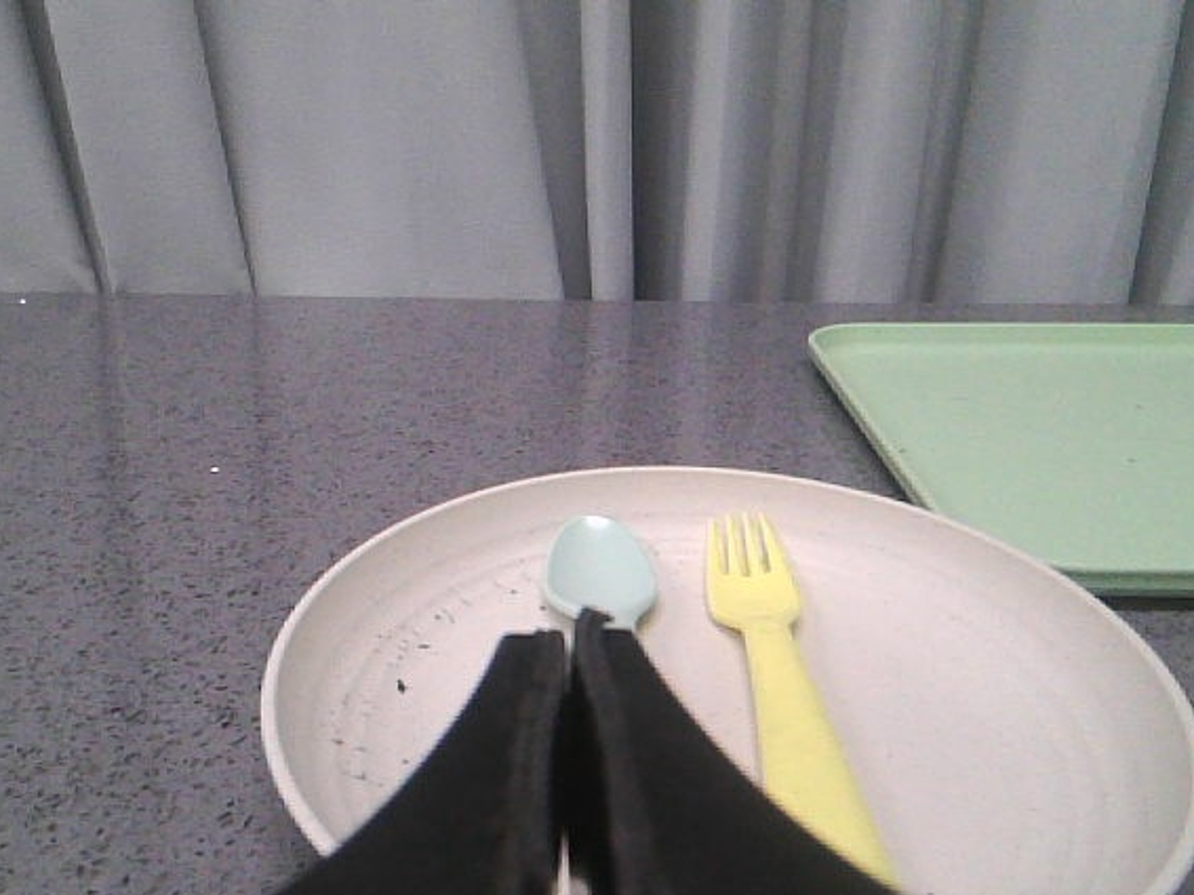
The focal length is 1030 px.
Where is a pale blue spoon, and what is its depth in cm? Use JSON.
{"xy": [599, 567], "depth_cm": 30.5}
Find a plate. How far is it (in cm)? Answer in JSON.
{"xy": [986, 714], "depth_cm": 25.5}
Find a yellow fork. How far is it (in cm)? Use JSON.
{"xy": [786, 708], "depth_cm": 24.5}
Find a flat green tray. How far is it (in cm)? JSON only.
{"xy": [1070, 443], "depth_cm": 42.1}
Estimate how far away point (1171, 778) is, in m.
0.206
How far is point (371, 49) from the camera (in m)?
0.596
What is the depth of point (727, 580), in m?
0.304
